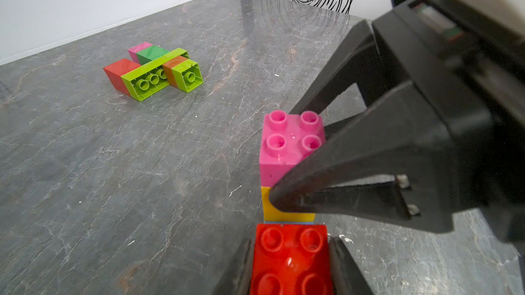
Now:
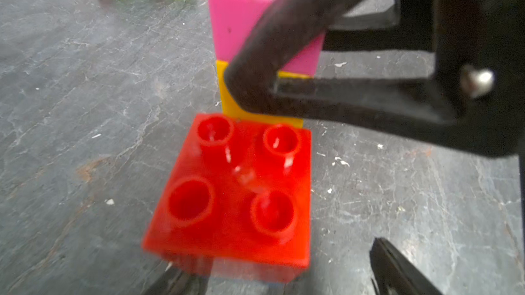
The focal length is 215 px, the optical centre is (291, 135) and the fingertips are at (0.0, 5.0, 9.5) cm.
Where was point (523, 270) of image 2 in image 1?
out of view
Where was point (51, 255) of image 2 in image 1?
out of view
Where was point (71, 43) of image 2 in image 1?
[105, 151]
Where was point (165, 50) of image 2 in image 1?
[183, 146]
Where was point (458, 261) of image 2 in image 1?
out of view
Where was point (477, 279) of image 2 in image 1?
out of view
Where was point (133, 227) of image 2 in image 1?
out of view
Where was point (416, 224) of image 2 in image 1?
out of view
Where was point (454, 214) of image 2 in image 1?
[456, 282]
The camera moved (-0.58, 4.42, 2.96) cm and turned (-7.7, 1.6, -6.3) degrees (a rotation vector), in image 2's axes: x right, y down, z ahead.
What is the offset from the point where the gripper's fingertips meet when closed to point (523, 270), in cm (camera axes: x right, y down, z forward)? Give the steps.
Match in image 1: out of view, so can't triangulate
Estimated depth ~ 14.1 cm
Right of the camera ~ 15.3 cm
Down from the camera ~ 8.4 cm
Offset = (right, down, depth) - fingertips = (15.3, 8.4, 14.1) - (0.0, 5.0, 9.5) = (15.3, 3.4, 4.6) cm
Is that point where the fingertips would close? no
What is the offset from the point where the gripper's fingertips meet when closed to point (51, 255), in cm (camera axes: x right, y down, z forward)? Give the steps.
Match in image 1: out of view, so can't triangulate
Estimated depth ~ 11.3 cm
Right of the camera ~ -12.7 cm
Down from the camera ~ 6.0 cm
Offset = (right, down, depth) - fingertips = (-12.7, 6.0, 11.3) - (0.0, 5.0, 9.5) = (-12.7, 1.0, 1.8) cm
Is that point where the fingertips would close? no
